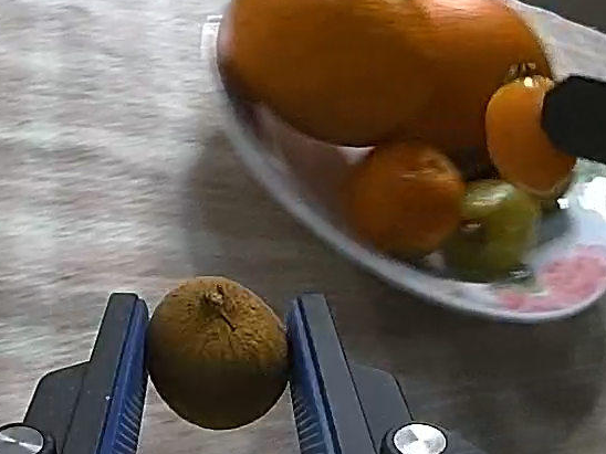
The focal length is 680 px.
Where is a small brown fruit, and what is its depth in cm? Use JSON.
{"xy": [216, 351], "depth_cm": 10.7}
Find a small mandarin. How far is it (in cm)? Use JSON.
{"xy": [405, 196], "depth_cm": 19.8}
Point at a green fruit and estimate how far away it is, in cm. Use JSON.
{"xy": [497, 225], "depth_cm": 21.0}
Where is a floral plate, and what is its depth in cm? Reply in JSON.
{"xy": [551, 276], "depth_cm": 21.2}
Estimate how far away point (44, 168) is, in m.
0.205
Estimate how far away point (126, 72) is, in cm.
25.1
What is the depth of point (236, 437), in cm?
15.8
